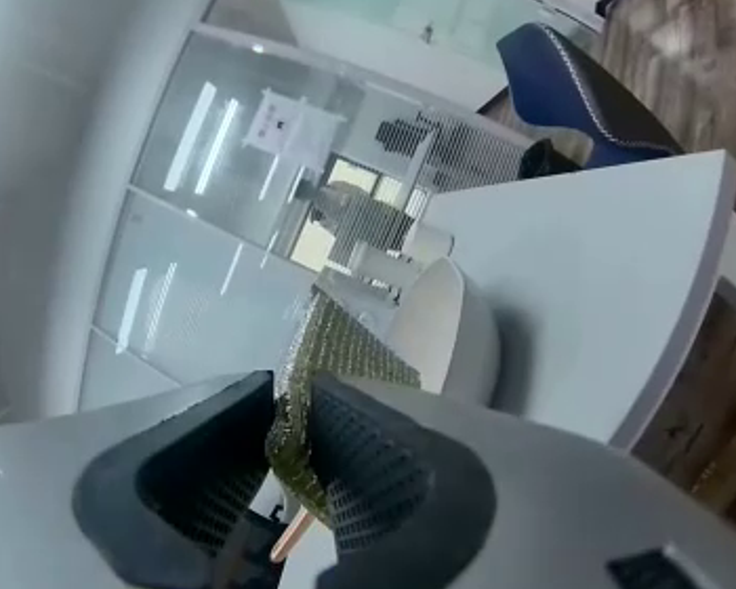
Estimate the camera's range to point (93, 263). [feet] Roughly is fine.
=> 5 feet
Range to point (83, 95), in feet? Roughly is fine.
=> 4 feet
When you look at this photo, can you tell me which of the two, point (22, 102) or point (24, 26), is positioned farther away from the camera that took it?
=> point (22, 102)
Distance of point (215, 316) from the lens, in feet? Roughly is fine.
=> 6 feet
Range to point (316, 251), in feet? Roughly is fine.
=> 6 feet
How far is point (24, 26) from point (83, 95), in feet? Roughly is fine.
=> 2 feet
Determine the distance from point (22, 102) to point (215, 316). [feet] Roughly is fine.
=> 6 feet
